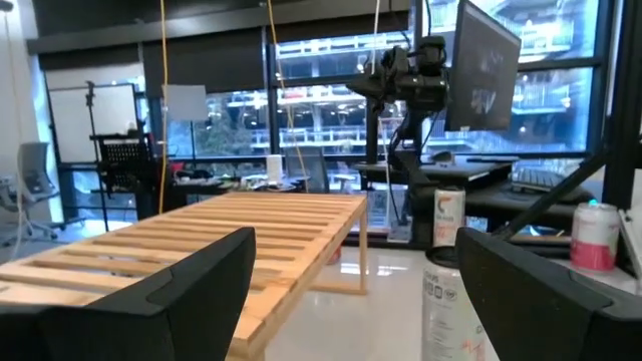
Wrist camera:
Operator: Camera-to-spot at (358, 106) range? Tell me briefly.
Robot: Looks like 129.8 inches.
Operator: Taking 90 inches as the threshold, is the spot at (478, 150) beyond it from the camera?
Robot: Yes
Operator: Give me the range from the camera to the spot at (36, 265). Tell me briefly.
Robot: The depth is 10.6 inches.
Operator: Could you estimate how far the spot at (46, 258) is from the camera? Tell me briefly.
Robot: It's 10.9 inches away.
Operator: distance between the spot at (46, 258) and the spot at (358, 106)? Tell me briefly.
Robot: Approximately 125.7 inches.
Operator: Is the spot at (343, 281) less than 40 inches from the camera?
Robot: Yes
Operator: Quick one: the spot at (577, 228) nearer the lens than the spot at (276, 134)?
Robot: Yes
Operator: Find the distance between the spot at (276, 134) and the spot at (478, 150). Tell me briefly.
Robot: That's roughly 83.0 inches.
